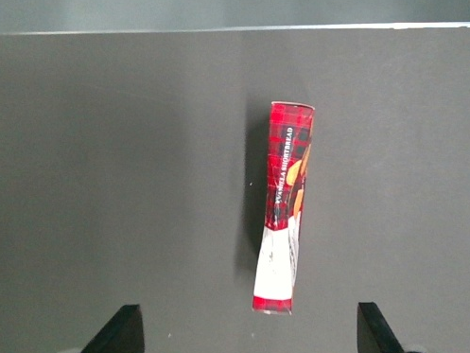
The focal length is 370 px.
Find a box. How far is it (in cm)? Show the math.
Location: (283, 207)
Opposite edges: (273, 313), (293, 103)
Size in pixels = √((293 − 273)² + (313 − 103)²) = 211 px
True size ≈ 21.2 cm
Depth = focal length × true size ÷ size in pixels = 370 × 21.2 ÷ 211 = 37.2 cm
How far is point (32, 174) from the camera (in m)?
0.478
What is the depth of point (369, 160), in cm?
45.0
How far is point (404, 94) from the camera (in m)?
0.437
